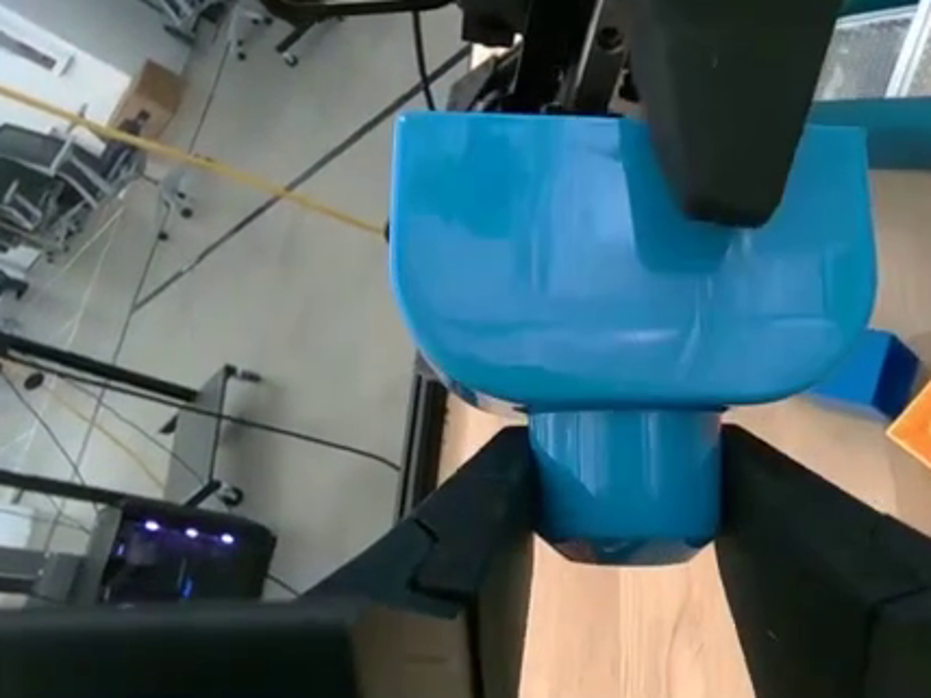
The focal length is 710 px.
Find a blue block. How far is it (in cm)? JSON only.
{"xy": [864, 388], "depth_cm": 27.8}
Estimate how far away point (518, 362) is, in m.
0.083
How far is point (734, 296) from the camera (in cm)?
8.7
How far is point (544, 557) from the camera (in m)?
0.399
